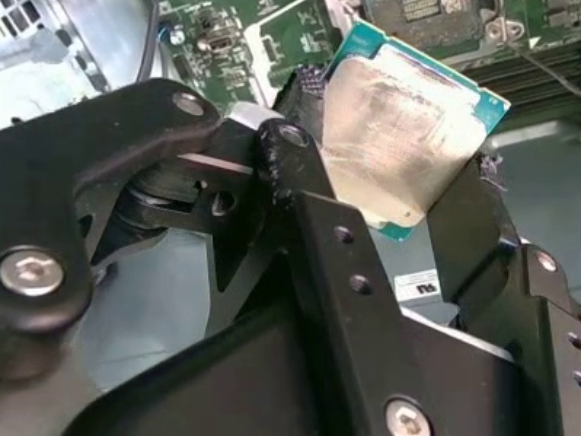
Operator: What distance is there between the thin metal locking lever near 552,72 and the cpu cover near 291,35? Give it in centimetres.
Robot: Approximately 14.8 cm.
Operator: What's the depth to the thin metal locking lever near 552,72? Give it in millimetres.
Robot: Approximately 308 mm.
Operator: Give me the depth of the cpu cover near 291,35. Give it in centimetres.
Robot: Approximately 31.6 cm.
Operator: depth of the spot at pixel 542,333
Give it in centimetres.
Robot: Approximately 9.1 cm.
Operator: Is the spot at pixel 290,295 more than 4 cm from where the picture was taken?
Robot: Yep.
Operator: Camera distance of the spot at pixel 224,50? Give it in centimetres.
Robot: Approximately 32.5 cm.
